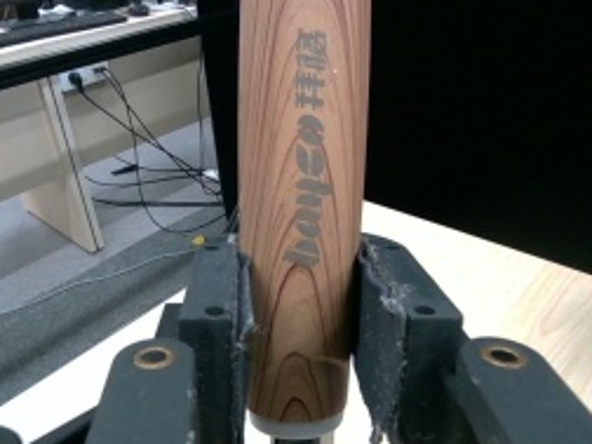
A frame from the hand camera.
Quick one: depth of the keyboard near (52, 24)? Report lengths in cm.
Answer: about 170.6 cm
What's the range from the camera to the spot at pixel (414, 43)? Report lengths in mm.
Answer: about 1133 mm
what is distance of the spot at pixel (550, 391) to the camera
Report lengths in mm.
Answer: about 66 mm
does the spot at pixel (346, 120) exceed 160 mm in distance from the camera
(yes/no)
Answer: no
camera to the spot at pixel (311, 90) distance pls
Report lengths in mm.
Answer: about 91 mm
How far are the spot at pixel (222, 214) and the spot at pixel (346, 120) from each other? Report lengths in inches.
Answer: about 80.7 in
